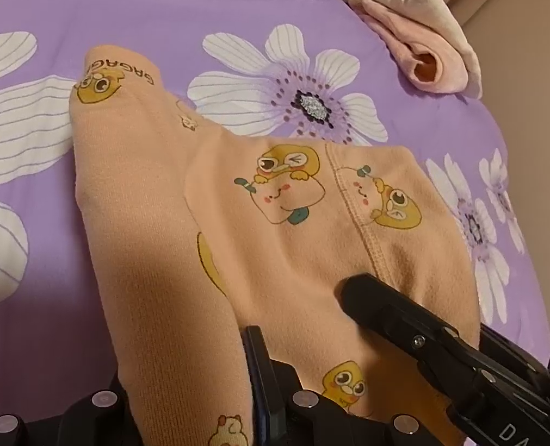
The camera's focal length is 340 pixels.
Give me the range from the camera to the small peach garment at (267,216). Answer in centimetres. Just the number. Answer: 14
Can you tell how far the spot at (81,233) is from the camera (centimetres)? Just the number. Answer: 13
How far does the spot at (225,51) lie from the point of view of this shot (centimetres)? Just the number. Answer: 27
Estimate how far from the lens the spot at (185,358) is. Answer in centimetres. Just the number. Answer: 7
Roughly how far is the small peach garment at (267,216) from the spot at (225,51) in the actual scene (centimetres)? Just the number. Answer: 20
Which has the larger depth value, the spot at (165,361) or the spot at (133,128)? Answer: spot at (133,128)
